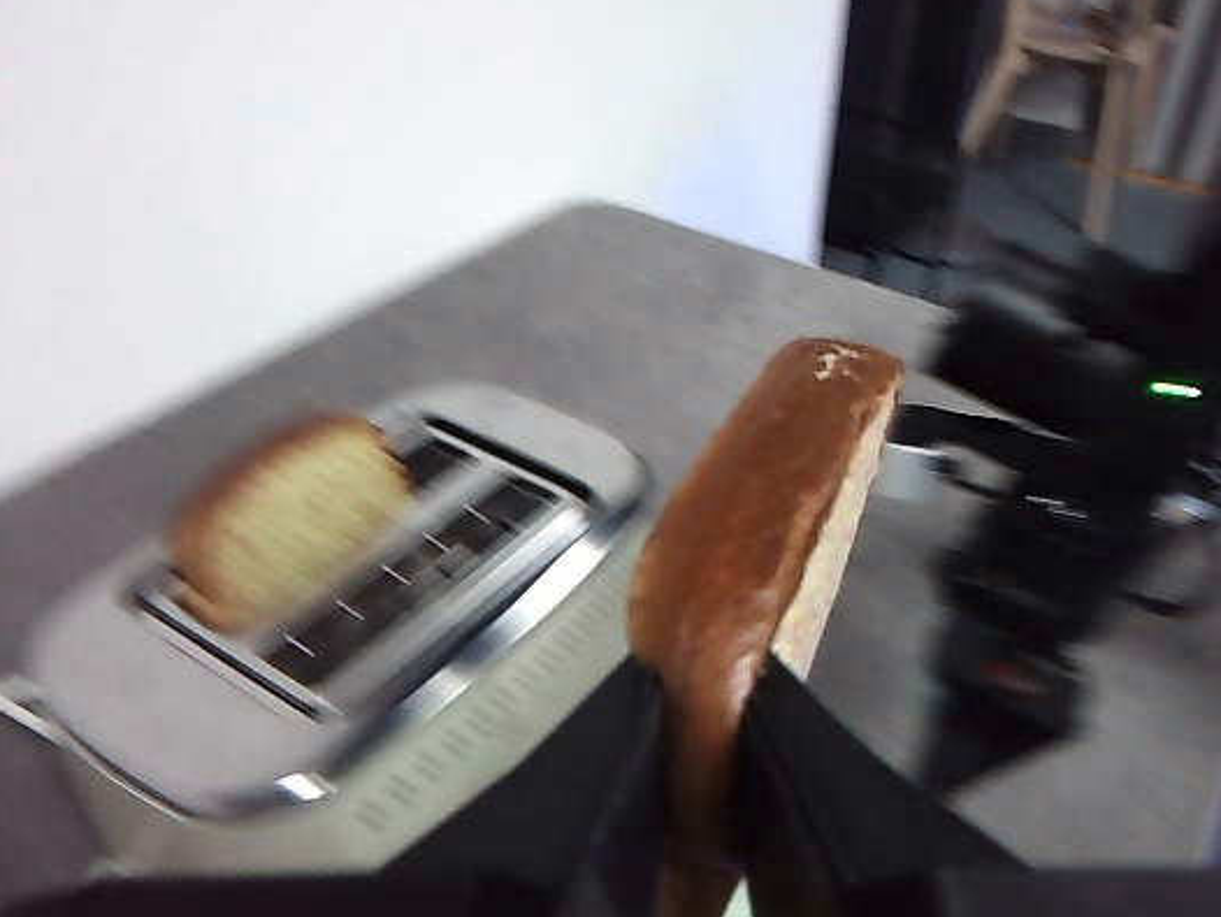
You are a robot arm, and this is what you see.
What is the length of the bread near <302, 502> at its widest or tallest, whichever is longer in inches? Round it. around 4 inches
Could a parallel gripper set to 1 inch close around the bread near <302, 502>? no
